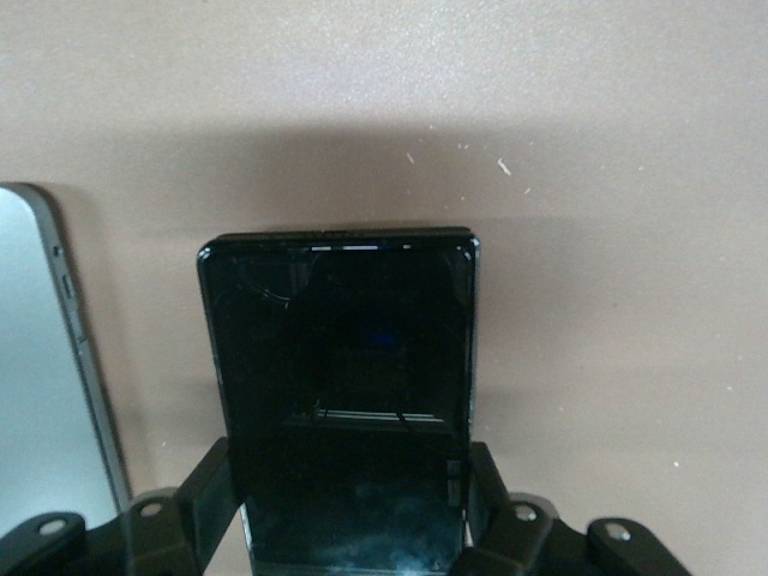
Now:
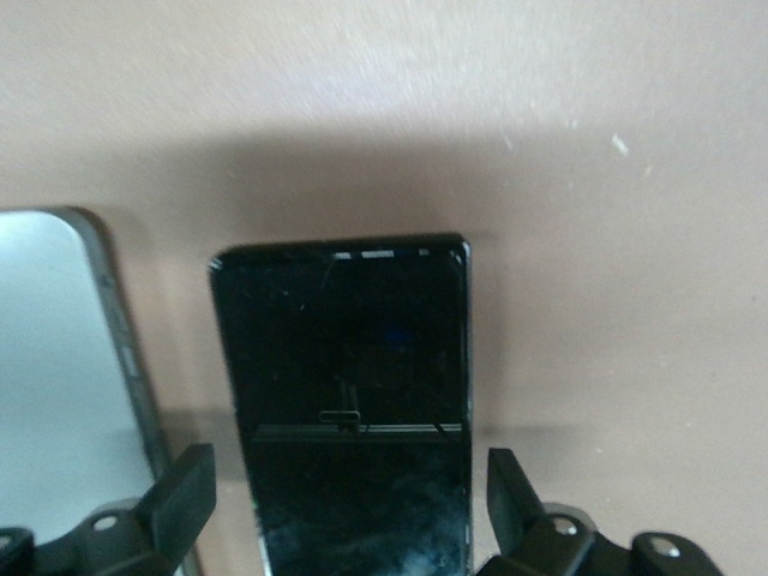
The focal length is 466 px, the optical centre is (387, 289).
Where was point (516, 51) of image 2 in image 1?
[427, 76]
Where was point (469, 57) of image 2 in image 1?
[386, 78]
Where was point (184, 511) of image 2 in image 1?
on the gripper
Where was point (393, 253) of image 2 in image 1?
moved
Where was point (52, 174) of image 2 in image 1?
[8, 151]
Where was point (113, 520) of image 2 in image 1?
on the gripper
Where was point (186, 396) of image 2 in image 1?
[129, 360]
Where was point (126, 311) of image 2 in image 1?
[75, 280]
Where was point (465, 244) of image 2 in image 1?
moved
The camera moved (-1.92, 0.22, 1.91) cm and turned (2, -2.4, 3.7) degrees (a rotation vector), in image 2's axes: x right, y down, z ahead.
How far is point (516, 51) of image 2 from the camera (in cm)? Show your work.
In image 1: (427, 76)
Lens distortion: small
Corrected for the turn = (427, 76) rotated by (-2, 2.4, -3.7) degrees = (433, 92)
Parallax in x = 433 - 516 = -83 px
Pixels from centre = 433 - 387 = 46 px
Depth = (focal length × move right - pixels from centre × move ahead) / parallax = (466 × (-1.92) - 46 × 1.91) / (-83) = (-894.72 - 87.86) / (-83) = -982.58 / (-83) = 11.8 cm
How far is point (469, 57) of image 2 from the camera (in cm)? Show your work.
In image 1: (386, 78)
Lens distortion: small
Corrected for the turn = (386, 78) rotated by (-2, 2.4, -3.7) degrees = (392, 97)
Parallax in x = 392 - 469 = -77 px
Pixels from centre = 392 - 387 = 5 px
Depth = (focal length × move right - pixels from centre × move ahead) / parallax = (466 × (-1.92) - 5 × 1.91) / (-77) = (-894.72 - 9.55) / (-77) = -904.27 / (-77) = 11.7 cm
